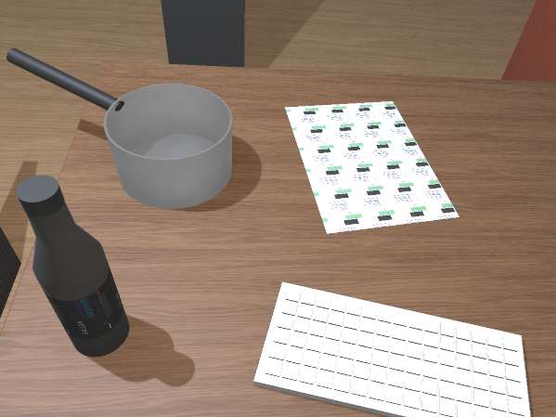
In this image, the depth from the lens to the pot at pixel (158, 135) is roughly 31 inches.
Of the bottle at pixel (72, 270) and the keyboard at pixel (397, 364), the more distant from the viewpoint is the keyboard.
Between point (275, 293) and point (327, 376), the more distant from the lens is point (275, 293).
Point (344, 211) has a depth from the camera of 28 inches.
